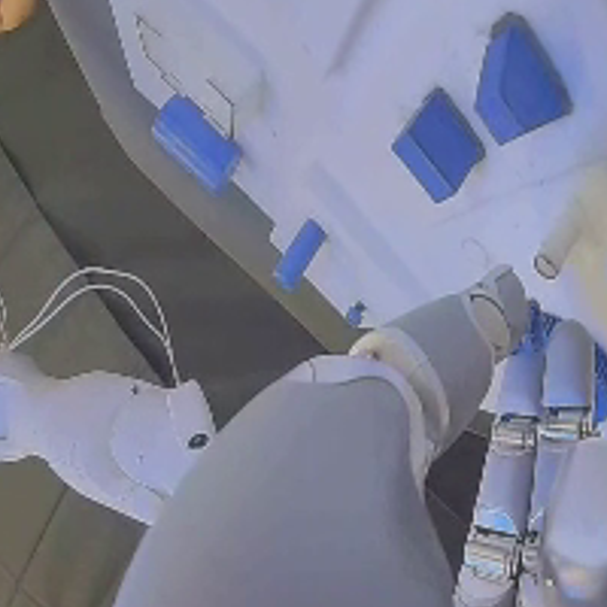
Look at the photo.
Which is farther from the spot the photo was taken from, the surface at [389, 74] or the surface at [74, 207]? the surface at [74, 207]
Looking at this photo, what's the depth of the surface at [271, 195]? ~33.2 cm
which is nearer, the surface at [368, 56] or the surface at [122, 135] the surface at [368, 56]
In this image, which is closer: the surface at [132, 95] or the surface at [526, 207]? the surface at [526, 207]
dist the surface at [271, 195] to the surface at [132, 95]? ~28.1 cm
